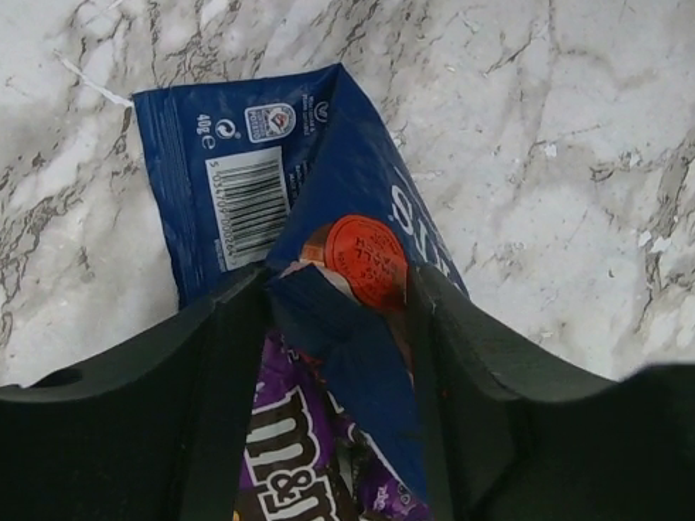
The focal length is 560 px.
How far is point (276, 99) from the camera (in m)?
0.199
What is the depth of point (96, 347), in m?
0.195
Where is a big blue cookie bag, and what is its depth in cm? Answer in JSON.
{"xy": [261, 179], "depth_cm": 19.9}
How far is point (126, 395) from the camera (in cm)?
6.5
